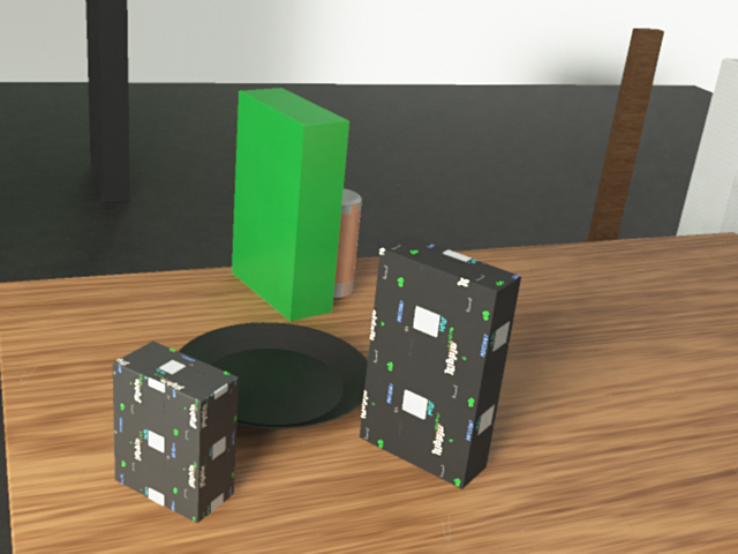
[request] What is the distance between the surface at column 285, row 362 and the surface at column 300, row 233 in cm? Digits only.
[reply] 15
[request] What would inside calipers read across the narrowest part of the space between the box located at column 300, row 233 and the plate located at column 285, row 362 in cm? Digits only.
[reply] 5
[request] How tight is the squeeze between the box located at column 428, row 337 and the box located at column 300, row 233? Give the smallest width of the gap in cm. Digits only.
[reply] 22
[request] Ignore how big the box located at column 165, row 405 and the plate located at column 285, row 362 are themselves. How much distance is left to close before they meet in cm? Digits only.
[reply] 6
